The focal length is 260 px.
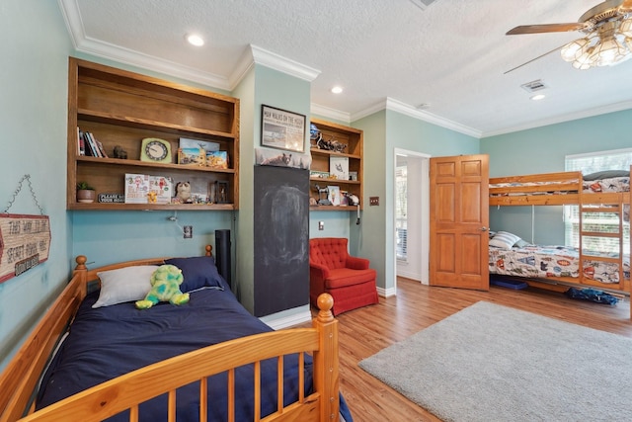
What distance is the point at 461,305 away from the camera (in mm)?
3342

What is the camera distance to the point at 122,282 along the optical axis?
6.48 ft

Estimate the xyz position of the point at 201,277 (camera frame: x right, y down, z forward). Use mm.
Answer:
(-1024, 594, 2291)

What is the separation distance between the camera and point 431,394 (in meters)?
1.71

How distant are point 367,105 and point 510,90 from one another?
184 cm

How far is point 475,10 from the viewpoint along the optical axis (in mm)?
1994

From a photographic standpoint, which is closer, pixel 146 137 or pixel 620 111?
pixel 146 137

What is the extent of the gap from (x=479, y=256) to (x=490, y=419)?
295 centimetres

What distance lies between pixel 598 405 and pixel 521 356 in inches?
21.7

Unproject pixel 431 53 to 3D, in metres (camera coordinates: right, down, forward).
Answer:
(1.16, -1.58, 2.56)

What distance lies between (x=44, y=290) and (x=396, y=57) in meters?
3.38

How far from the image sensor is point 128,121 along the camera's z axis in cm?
232

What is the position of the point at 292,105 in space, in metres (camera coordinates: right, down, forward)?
(-0.25, -1.15, 2.79)

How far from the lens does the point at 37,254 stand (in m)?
1.29

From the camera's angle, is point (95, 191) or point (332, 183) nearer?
point (95, 191)

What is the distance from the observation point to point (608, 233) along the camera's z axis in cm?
313

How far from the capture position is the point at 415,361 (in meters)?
2.09

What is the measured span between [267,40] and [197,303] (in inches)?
92.8

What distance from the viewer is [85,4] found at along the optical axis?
1.91 metres

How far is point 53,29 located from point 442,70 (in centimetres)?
340

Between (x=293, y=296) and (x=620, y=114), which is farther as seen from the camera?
(x=620, y=114)
